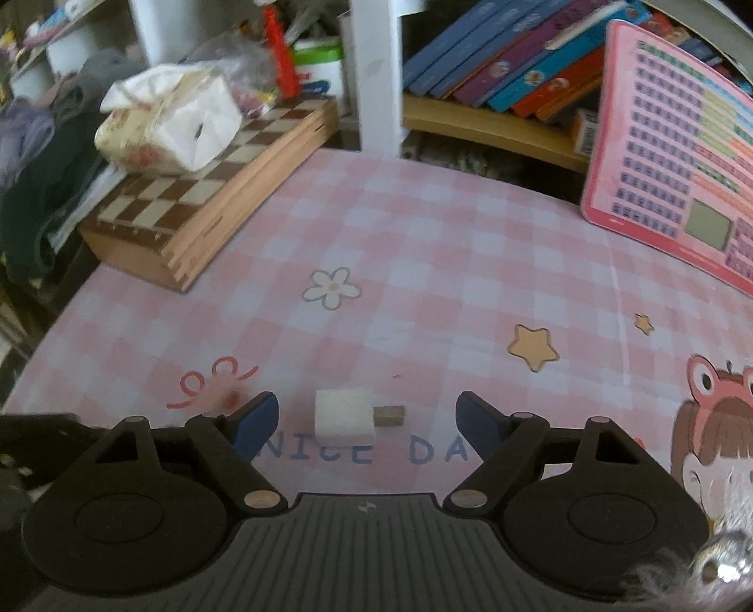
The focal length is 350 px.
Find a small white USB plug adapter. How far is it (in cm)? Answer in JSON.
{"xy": [346, 422], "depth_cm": 15.9}
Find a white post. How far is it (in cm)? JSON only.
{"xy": [377, 76], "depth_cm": 28.3}
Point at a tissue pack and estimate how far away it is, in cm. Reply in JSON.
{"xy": [170, 123], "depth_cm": 21.8}
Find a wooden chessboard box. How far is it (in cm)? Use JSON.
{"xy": [212, 179], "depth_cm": 25.6}
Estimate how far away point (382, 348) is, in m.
0.213
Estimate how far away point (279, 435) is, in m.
0.182
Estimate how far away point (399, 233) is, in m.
0.273
